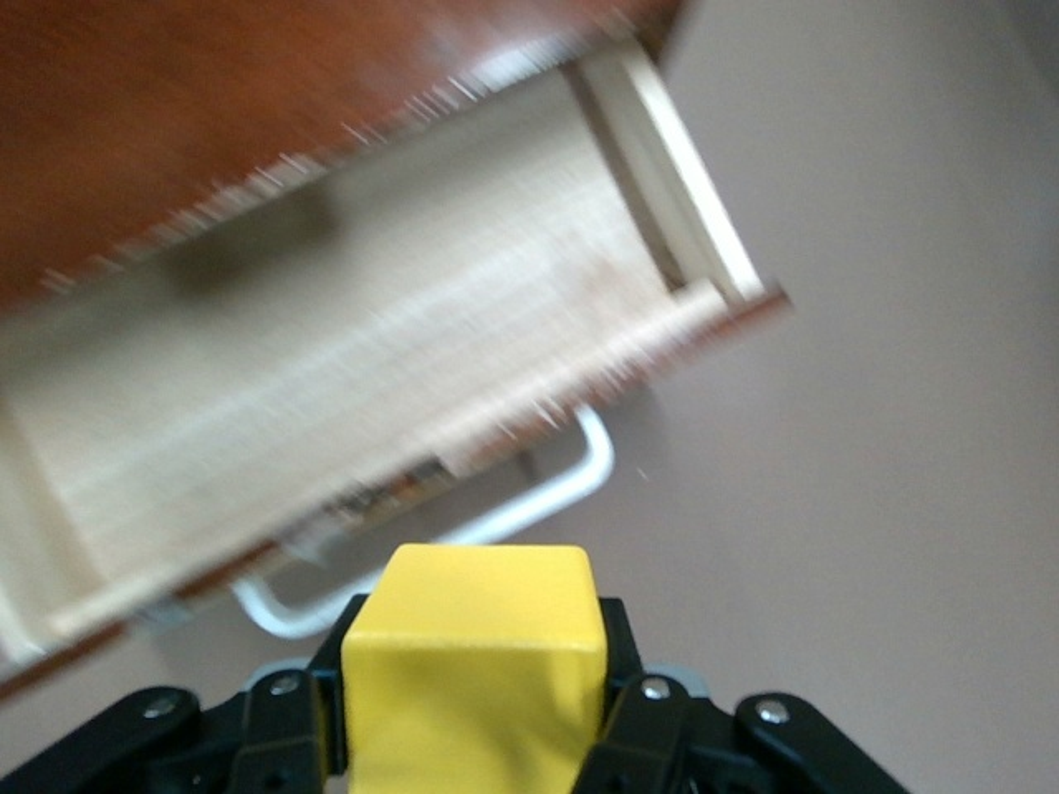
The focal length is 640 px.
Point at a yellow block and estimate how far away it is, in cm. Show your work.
Pixel: (475, 645)
Endpoints: (343, 669), (604, 669)
Size in pixels = 604 - 343 = 261 px
True size ≈ 4.8 cm
Depth = focal length * true size / size in pixels = 640 * 4.8 / 261 = 11.8 cm
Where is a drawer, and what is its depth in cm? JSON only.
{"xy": [340, 351], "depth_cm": 29.5}
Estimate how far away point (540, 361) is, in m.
0.300
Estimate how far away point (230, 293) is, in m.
0.294
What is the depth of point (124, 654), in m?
0.408
